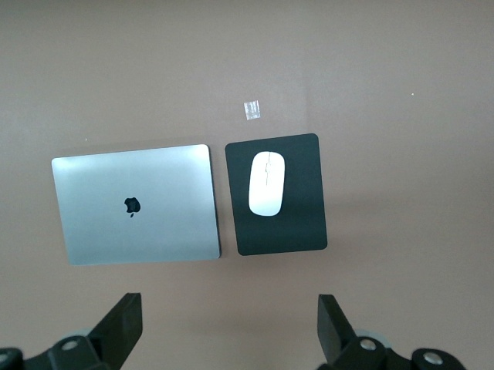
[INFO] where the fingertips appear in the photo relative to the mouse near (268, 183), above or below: below
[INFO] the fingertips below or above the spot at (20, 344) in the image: above
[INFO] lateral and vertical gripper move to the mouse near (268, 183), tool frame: 4.2 cm right / 3.9 cm up
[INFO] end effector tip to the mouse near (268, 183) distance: 35.5 cm
